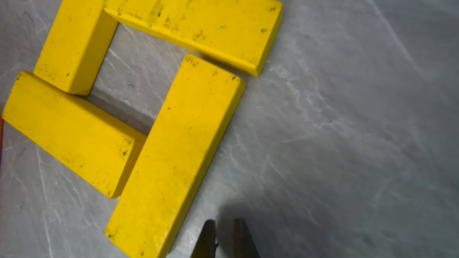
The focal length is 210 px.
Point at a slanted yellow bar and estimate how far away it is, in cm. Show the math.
Location: (206, 90)
Edges: (129, 256), (217, 67)
Size in pixels = √((217 - 129)² + (256 - 67)²) = 208 px
Real size ≈ 9.0 cm
Depth = focal length × real size / size in pixels = 210 × 9.0 / 208 = 9.1 cm
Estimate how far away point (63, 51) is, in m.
0.118
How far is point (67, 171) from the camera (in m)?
0.127
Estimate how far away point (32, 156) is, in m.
0.135
